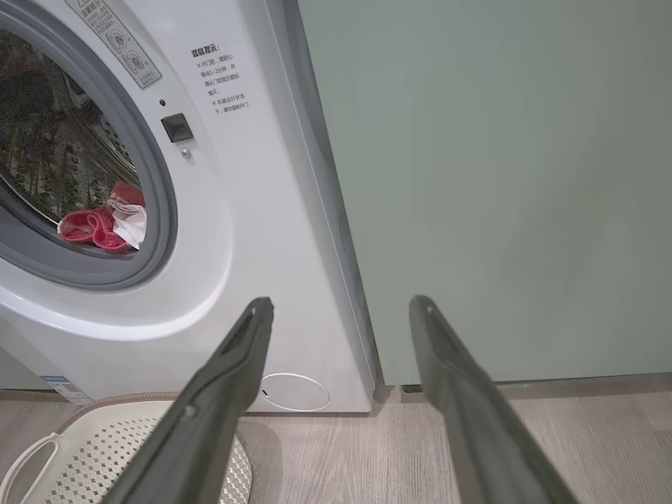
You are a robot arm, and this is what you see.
lens-to-pixel x=222, y=297 distance	0.419 m.
measured depth of pixel x=193, y=442	0.060 m.
range delta pixel x=72, y=475 minus pixel x=205, y=158	0.159 m.
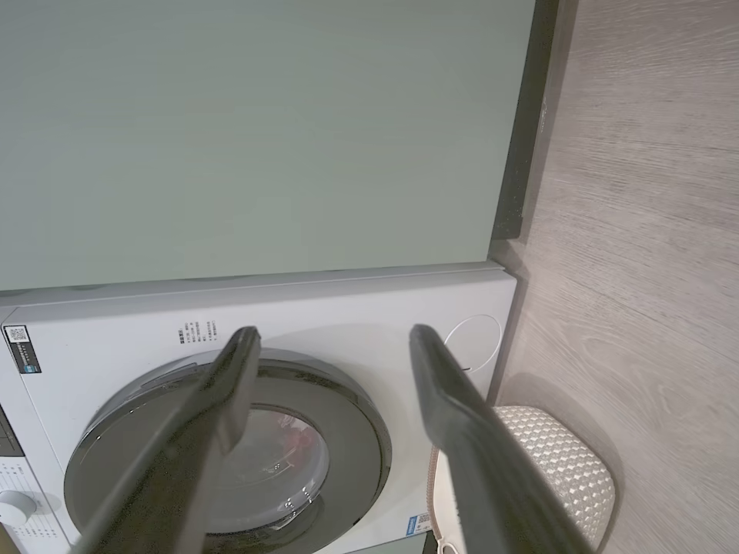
lens-to-pixel x=316, y=146 distance	0.468 m.
measured depth of pixel x=362, y=40	0.449 m.
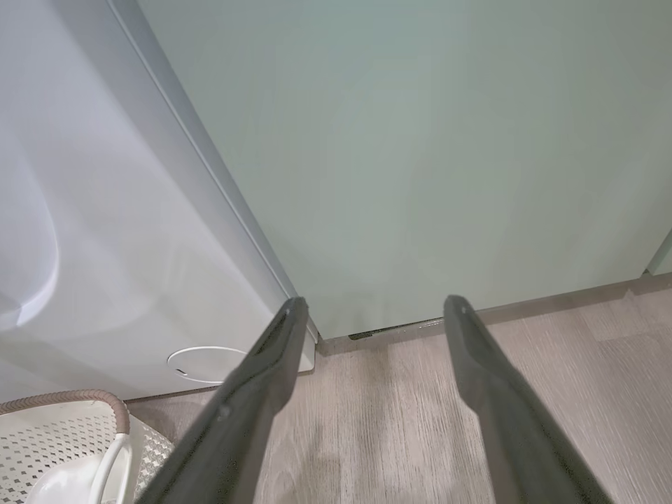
lens-to-pixel x=520, y=210 distance	0.314 m.
measured depth of pixel x=85, y=150	0.249 m.
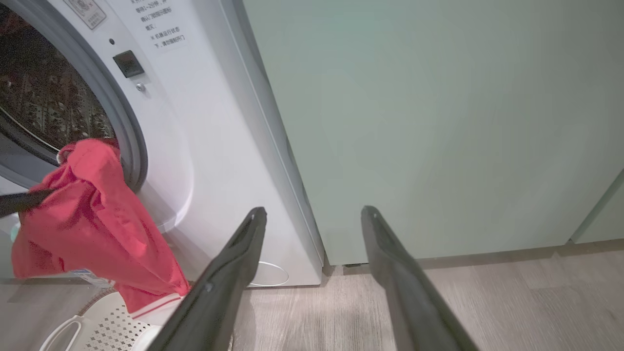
lens-to-pixel x=430, y=215 distance	0.362 m.
measured depth of pixel x=158, y=99	0.261 m.
